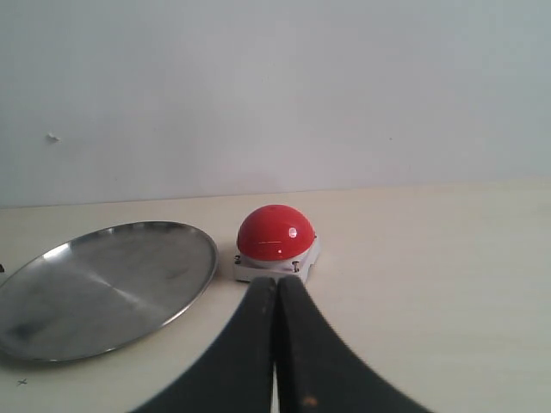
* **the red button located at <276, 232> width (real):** 8.7 cm
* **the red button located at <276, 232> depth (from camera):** 46.5 cm
